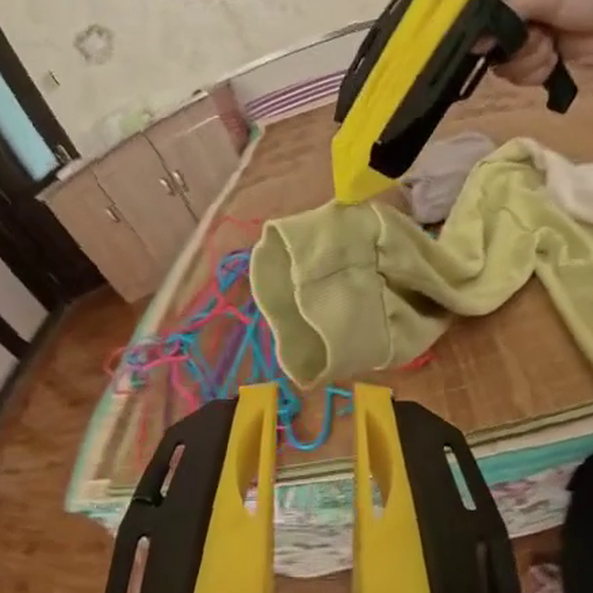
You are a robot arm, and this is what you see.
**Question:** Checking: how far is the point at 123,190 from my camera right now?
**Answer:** About 185.5 cm from the camera.

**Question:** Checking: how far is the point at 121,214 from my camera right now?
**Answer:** About 192.5 cm from the camera.

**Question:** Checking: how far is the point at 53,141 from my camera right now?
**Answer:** About 214.9 cm from the camera.

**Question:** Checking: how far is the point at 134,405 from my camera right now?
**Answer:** About 52.8 cm from the camera.

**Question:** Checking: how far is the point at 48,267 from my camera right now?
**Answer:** About 265.6 cm from the camera.

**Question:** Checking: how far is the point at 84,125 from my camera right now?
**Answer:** About 208.7 cm from the camera.

